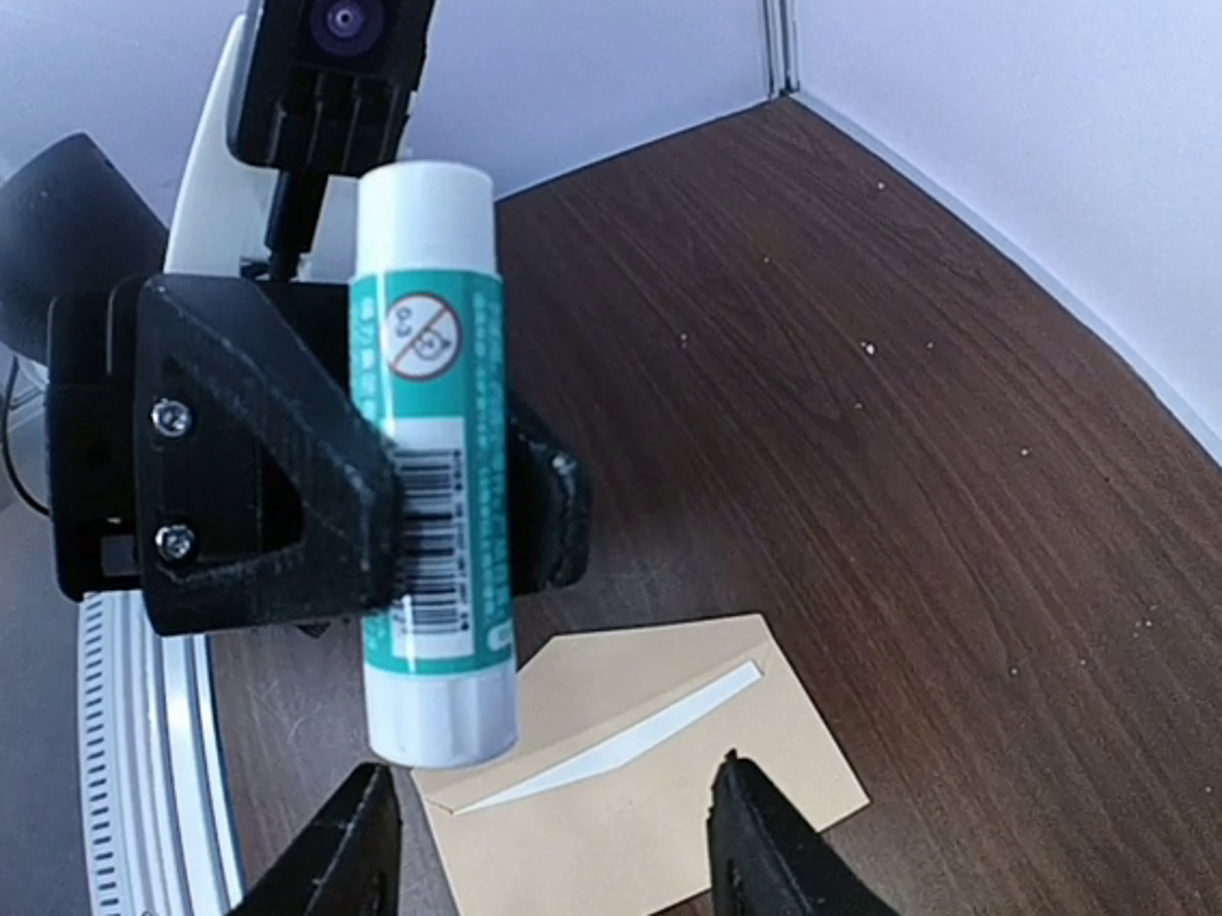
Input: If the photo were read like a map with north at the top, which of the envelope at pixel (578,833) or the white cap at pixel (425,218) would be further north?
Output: the white cap
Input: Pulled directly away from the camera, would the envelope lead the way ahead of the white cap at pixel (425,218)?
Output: yes
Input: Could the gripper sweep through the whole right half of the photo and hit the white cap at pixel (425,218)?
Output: no
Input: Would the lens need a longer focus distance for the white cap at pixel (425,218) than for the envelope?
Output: no
